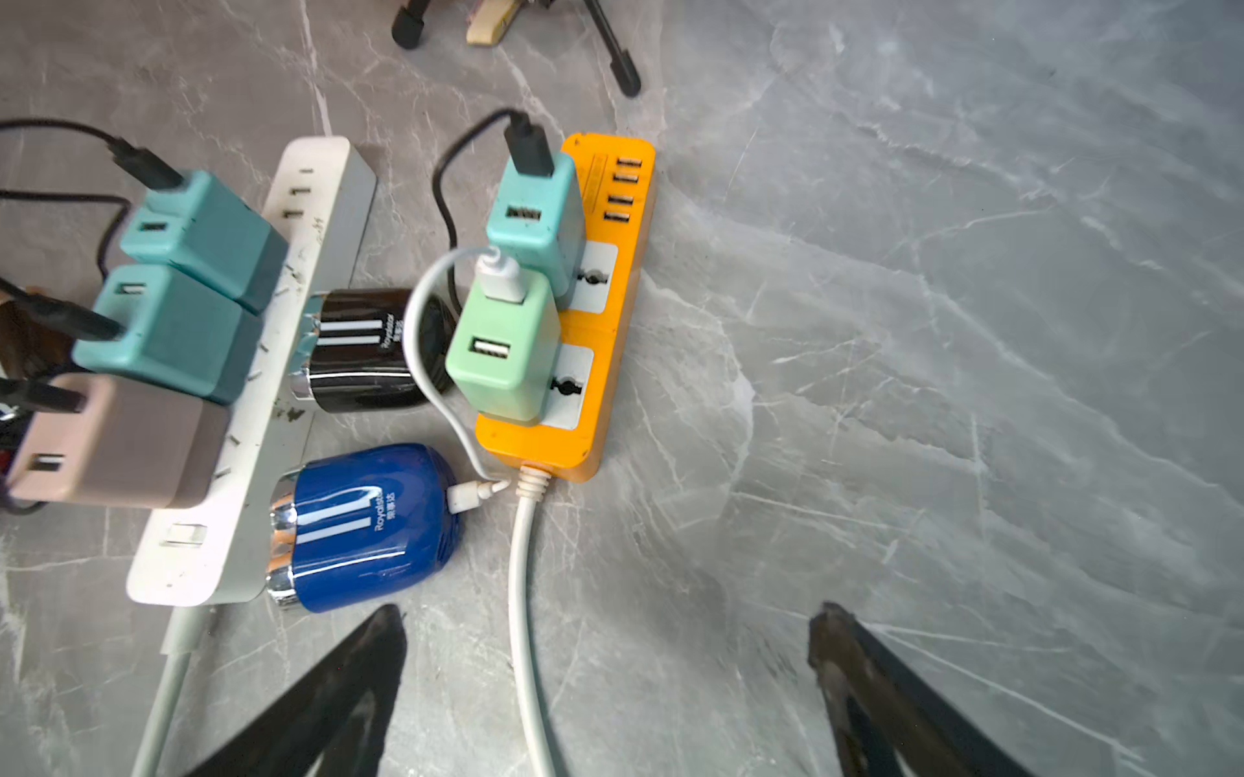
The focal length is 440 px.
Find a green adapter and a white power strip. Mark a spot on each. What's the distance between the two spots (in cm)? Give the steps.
Green adapter: at (507, 335), depth ≈ 13.8 cm
White power strip: at (201, 559), depth ≈ 17.5 cm
Offset in the image plane ≈ 15.5 cm
Depth offset = 17.5 - 13.8 = 3.7 cm
Total distance = √(offset in the image plane² + depth offset²) = √(15.5² + 3.7²) = 15.9 cm
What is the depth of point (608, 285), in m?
0.194
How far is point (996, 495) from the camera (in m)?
0.182
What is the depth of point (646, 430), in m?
0.202
